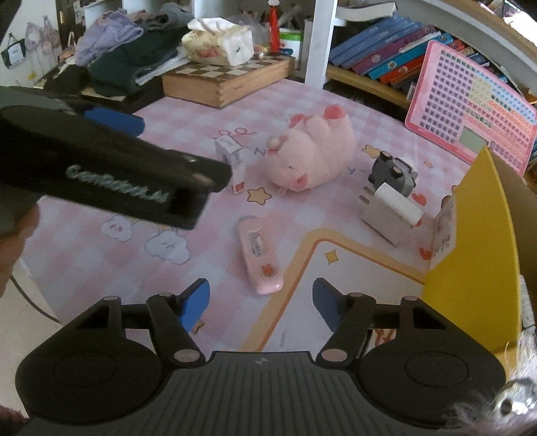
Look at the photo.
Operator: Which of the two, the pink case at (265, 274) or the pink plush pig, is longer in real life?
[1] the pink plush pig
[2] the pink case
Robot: 1
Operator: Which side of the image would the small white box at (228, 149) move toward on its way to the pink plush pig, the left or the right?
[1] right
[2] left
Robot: 1
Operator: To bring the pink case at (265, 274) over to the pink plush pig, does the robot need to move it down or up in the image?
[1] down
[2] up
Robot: 2
